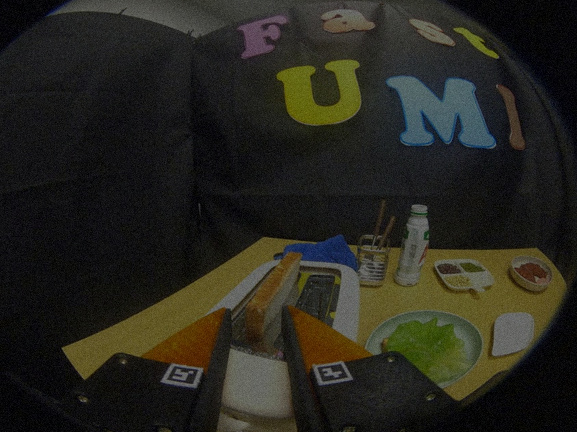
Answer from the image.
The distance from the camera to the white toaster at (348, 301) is 17.9 centimetres.
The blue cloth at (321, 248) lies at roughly 54.6 centimetres from the camera.
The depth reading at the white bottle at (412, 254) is 43.2 centimetres.
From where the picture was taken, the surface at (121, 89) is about 52.3 centimetres away.
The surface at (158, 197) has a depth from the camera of 75.9 centimetres.
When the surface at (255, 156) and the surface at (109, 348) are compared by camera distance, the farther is the surface at (255, 156).
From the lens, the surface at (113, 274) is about 57.8 centimetres away.
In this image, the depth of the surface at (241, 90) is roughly 78.1 centimetres.
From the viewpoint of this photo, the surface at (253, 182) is 84.3 centimetres away.
